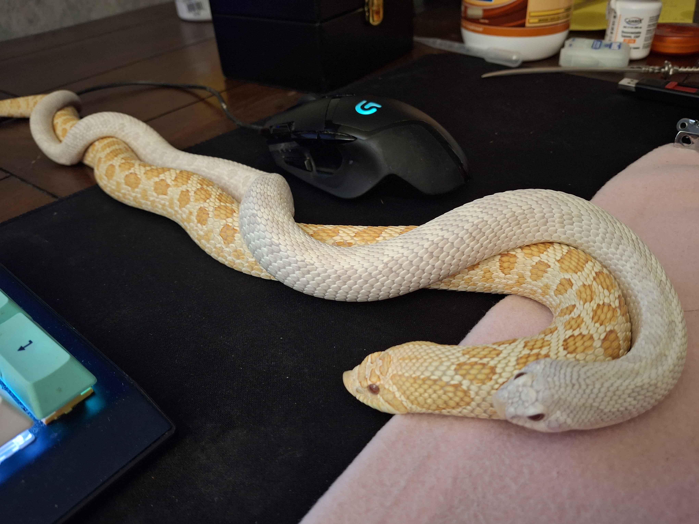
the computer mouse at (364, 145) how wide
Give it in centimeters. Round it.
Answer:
About 6 centimeters
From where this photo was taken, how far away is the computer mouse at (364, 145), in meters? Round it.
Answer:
About 0.38 meters
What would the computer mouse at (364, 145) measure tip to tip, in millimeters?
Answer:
About 115 millimeters
